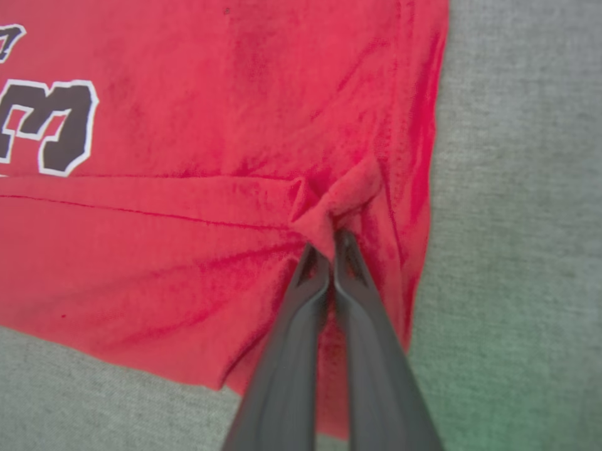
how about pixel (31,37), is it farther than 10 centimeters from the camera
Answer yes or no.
Yes
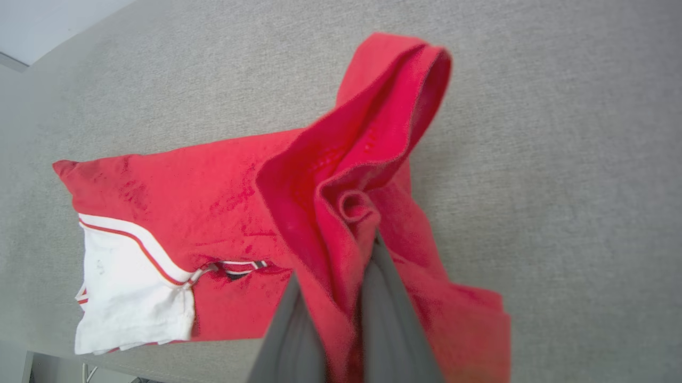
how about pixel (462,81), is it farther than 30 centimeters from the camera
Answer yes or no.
No
